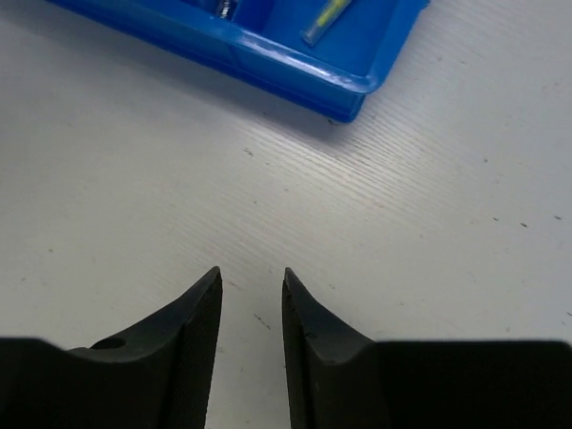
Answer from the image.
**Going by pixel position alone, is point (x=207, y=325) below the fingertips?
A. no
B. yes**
B. yes

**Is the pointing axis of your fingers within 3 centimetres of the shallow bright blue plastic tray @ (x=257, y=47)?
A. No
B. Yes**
A. No

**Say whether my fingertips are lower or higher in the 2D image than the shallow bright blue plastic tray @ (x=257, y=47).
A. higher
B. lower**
B. lower

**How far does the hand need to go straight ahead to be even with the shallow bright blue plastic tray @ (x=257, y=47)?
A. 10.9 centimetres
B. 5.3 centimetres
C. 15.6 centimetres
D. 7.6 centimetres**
A. 10.9 centimetres

